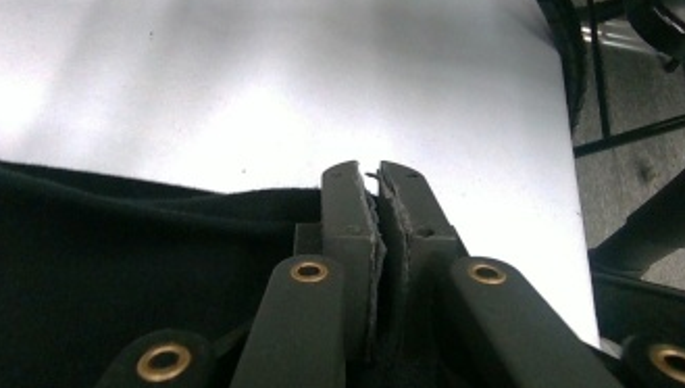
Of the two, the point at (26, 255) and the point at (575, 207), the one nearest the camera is the point at (26, 255).
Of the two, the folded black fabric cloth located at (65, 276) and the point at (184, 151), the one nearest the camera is the folded black fabric cloth located at (65, 276).
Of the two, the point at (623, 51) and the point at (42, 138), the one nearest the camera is the point at (42, 138).
